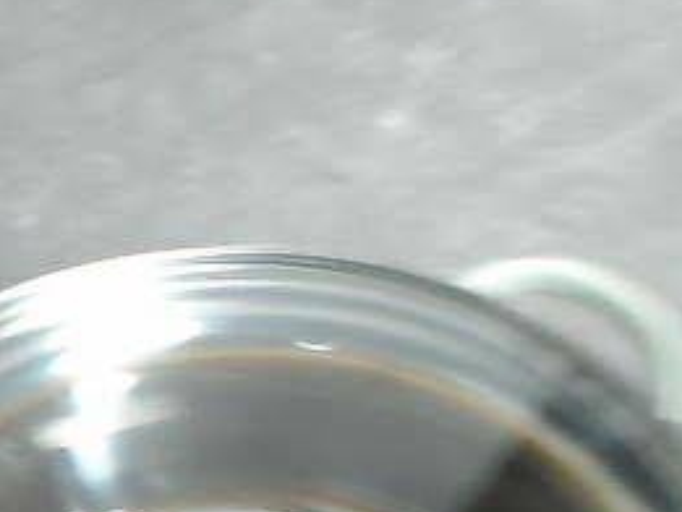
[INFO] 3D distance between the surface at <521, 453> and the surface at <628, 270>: 20 cm
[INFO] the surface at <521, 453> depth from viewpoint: 30 cm
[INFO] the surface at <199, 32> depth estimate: 55 cm
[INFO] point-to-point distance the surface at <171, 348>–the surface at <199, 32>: 29 cm
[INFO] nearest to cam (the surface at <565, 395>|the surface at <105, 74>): the surface at <565, 395>
